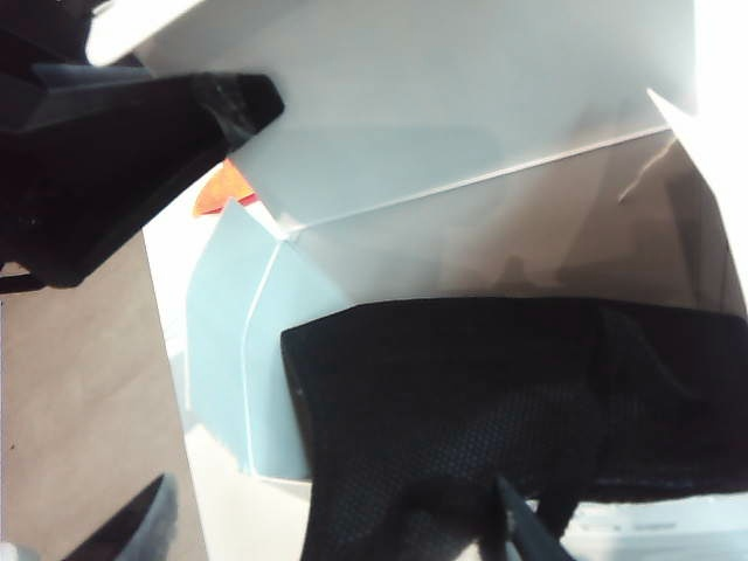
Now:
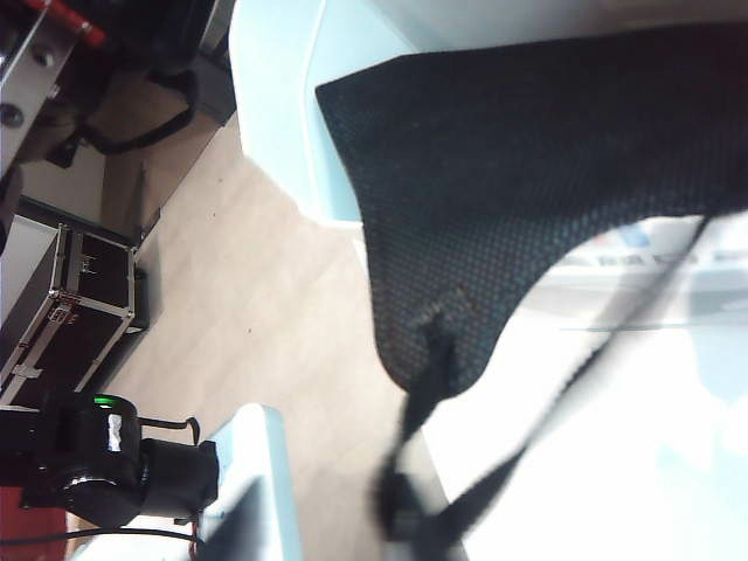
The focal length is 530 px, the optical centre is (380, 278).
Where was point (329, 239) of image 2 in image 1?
[137, 350]
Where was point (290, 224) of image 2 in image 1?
[94, 329]
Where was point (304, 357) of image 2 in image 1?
[77, 485]
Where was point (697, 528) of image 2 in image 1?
out of view
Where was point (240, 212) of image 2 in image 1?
[34, 306]
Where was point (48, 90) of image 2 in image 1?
out of view
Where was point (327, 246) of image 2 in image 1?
[134, 358]
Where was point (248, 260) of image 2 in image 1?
[31, 362]
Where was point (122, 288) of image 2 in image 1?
out of view
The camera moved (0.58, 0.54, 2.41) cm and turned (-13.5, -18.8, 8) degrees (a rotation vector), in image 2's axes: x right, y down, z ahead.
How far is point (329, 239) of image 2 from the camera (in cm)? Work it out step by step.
Same point in image 1: (137, 350)
Lens distortion: small
Corrected for the turn = (137, 350) rotated by (13.5, 18.8, -8) degrees = (330, 242)
Parallax in y = 242 − 239 = 3 px, too small to triangulate
Depth ≈ 184.6 cm
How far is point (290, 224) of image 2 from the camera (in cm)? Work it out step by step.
Same point in image 1: (94, 329)
Lens distortion: small
Corrected for the turn = (94, 329) rotated by (13.5, 18.8, -8) degrees = (291, 228)
Parallax in y = 228 − 224 = 4 px, too small to triangulate
Depth ≈ 207.3 cm
